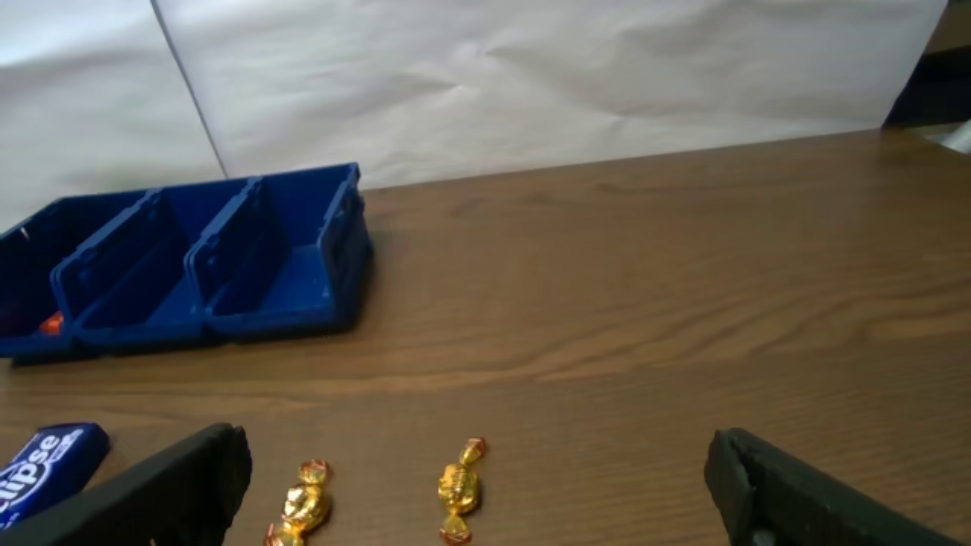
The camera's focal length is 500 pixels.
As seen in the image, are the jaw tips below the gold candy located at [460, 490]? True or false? False.
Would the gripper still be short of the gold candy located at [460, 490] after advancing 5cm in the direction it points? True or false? True.
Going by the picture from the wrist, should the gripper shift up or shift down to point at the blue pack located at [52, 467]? down
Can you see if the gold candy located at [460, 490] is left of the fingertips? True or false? True.
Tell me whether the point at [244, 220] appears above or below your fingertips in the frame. Above.
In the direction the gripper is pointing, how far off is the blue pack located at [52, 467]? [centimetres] 11.5
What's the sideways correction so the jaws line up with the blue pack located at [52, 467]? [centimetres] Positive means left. 24.4
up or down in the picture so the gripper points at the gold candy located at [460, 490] down
